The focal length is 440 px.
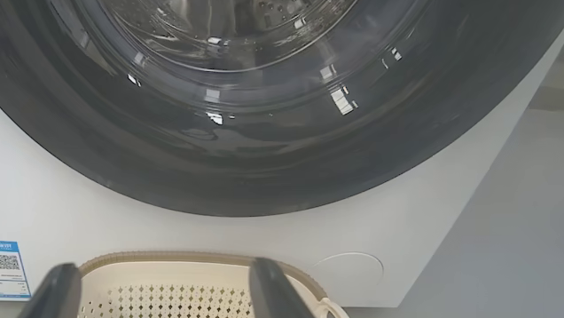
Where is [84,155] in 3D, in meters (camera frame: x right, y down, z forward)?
(-0.174, -0.004, 0.367)

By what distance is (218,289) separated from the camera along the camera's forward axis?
51.4 cm

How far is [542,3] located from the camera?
365 mm

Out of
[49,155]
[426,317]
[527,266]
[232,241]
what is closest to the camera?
[49,155]

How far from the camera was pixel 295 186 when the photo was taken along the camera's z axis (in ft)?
1.396

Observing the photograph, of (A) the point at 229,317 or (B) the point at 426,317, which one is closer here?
(A) the point at 229,317

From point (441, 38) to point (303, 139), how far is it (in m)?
0.131

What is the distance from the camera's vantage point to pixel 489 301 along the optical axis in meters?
0.733

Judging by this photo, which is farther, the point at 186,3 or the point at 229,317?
the point at 229,317

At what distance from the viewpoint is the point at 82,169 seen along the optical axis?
374mm

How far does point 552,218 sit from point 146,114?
883 millimetres

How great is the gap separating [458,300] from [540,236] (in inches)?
11.35

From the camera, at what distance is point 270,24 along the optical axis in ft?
1.389

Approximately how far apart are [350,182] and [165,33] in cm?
21.8

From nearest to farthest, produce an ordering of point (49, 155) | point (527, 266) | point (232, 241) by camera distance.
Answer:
point (49, 155) < point (232, 241) < point (527, 266)

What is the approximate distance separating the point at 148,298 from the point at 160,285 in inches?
0.92

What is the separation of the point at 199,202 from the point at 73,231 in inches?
6.22

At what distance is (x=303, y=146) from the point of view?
0.413 meters

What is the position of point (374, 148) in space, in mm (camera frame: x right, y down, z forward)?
(79, -8, 420)

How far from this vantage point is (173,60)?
1.318 ft

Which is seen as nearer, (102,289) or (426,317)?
(102,289)

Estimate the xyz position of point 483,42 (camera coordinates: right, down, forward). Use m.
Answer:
(0.150, -0.088, 0.385)

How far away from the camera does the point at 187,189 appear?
16.12 inches
